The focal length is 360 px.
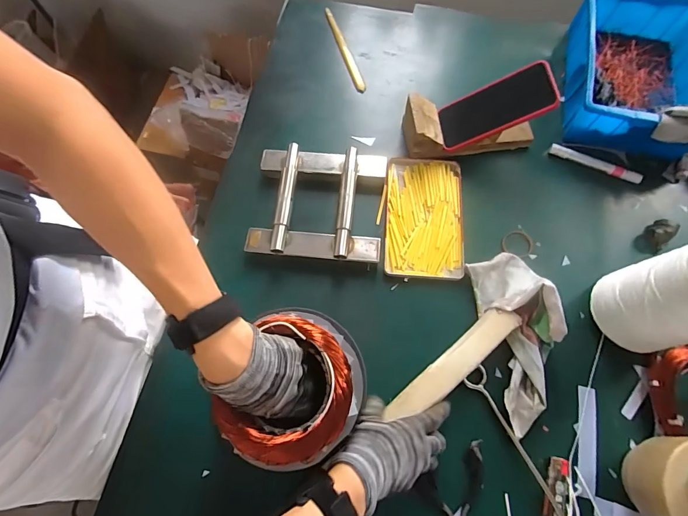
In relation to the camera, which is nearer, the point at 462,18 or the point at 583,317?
the point at 583,317

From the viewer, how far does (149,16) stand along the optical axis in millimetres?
1344

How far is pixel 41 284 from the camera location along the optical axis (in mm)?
311

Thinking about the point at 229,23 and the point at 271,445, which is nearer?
the point at 271,445

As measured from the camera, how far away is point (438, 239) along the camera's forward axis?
546 mm

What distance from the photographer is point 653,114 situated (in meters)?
0.522

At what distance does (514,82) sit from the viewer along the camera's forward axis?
54.2 centimetres

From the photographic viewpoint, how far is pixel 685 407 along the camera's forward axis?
18.20 inches

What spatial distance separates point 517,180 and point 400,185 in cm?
19.6

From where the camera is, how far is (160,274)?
0.269m

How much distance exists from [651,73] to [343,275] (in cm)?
62.9

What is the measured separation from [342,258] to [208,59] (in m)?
0.992

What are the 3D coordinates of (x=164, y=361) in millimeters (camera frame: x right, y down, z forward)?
(-257, 148, 520)

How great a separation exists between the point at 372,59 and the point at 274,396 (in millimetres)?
611

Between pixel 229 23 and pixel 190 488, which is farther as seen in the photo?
pixel 229 23

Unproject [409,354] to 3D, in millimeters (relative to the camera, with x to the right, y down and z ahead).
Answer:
(88, 130, 489)

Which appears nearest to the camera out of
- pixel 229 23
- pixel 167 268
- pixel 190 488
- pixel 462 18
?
pixel 167 268

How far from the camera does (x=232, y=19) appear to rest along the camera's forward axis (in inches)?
53.89

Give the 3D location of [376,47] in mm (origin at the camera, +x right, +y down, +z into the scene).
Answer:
(61, -396, 682)

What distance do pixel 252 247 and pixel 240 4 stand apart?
1.269 metres

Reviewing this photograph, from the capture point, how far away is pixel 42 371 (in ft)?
0.974

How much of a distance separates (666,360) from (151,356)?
699 mm

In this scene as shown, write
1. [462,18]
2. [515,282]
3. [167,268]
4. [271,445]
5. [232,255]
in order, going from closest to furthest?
[167,268]
[271,445]
[515,282]
[232,255]
[462,18]
